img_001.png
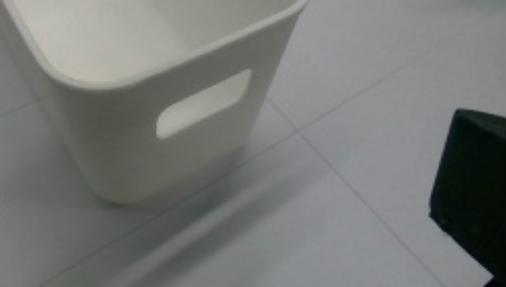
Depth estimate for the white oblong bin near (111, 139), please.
5.7 inches
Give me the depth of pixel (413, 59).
11.1 inches
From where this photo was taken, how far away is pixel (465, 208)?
3.5 inches
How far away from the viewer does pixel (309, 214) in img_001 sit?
8.5 inches
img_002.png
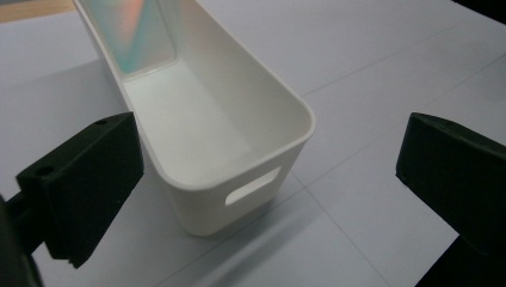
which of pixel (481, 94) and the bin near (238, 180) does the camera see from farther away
pixel (481, 94)
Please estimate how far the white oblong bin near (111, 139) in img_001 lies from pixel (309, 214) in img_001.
4.3 inches
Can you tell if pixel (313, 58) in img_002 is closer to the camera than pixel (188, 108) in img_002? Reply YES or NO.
NO
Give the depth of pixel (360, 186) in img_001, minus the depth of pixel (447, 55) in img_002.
-6.7 inches
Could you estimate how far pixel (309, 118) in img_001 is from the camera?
9.7 inches
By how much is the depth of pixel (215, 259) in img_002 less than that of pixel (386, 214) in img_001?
1.2 inches
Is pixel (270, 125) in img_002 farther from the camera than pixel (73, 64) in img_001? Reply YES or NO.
NO
